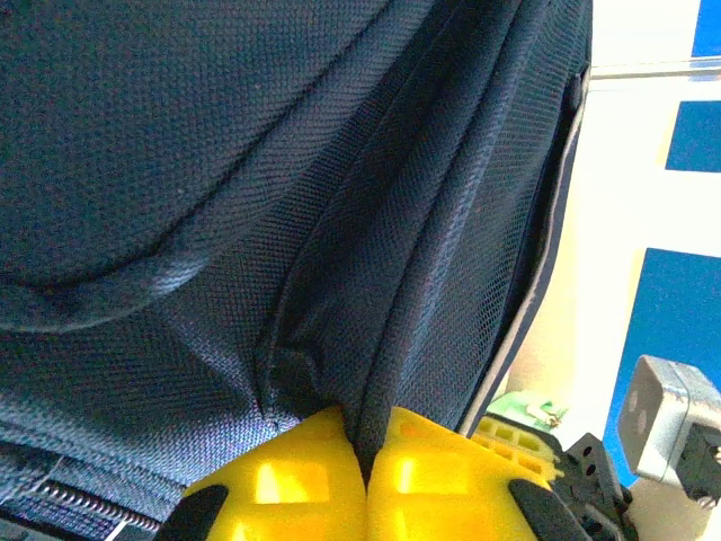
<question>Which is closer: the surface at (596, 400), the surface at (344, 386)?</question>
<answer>The surface at (344, 386)</answer>
